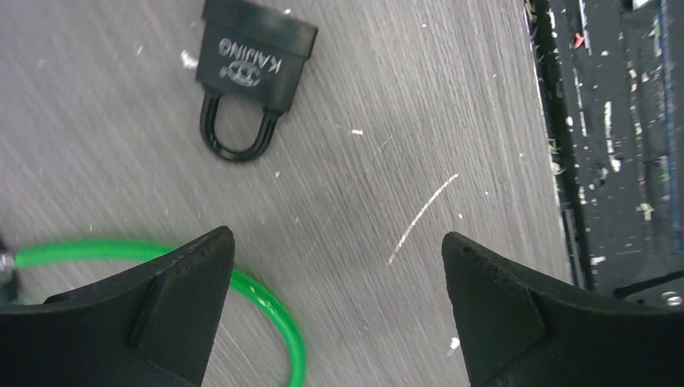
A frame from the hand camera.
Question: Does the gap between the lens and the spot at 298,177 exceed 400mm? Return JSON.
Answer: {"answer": false}

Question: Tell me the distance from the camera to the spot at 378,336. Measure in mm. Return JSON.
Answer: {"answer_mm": 274}

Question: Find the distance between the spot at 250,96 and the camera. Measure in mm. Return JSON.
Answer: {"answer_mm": 183}

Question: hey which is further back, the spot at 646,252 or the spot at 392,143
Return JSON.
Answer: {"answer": "spot at 646,252"}

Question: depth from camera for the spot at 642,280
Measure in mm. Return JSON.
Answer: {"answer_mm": 267}

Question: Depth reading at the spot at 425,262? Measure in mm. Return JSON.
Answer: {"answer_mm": 253}

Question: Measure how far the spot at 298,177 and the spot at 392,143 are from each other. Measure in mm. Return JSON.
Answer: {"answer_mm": 64}

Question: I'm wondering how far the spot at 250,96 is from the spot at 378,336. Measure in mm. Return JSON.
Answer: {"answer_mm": 203}

